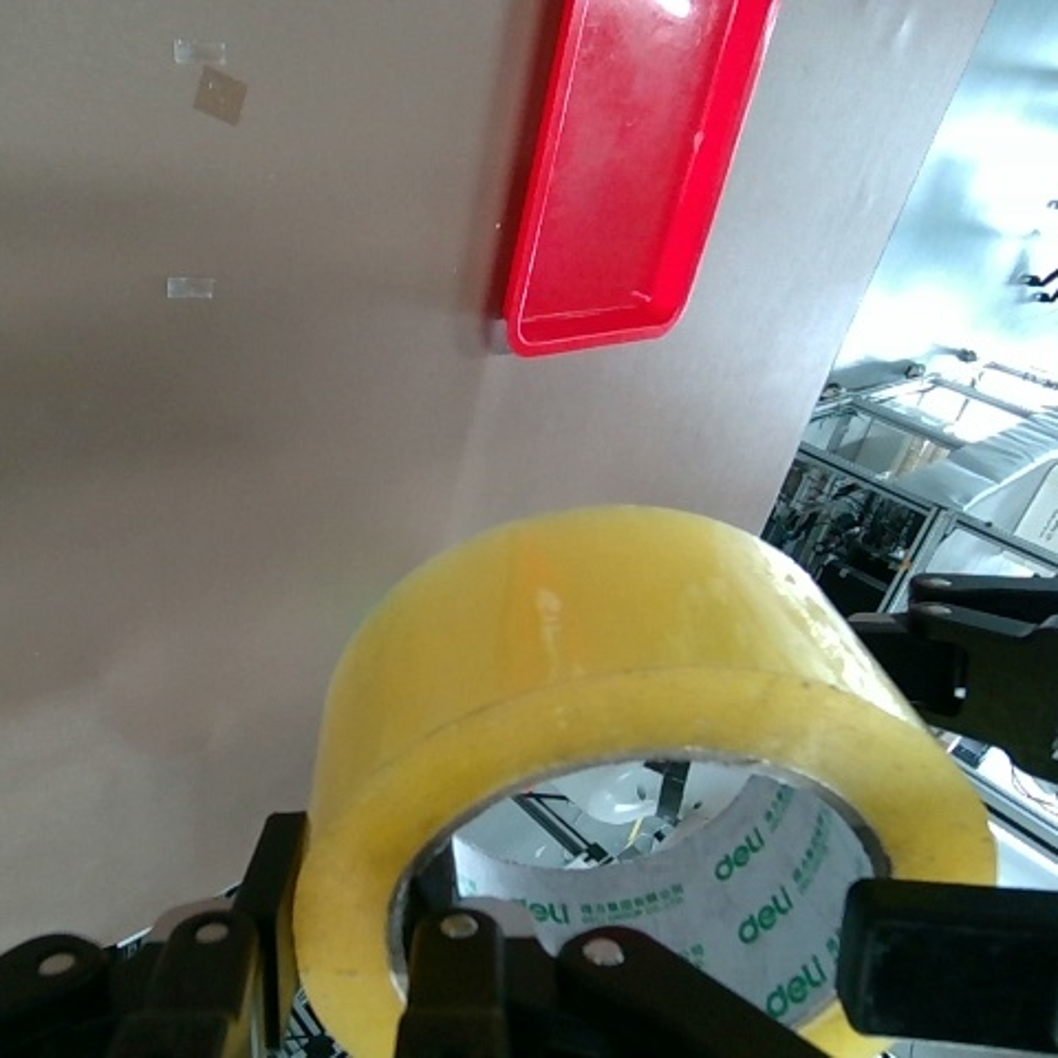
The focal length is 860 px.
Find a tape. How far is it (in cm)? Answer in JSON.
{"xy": [574, 640], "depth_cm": 12.3}
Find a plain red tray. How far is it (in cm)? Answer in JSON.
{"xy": [653, 76], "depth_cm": 73.2}
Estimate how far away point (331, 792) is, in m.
0.131
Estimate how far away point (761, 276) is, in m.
1.030
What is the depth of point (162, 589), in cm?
64.8
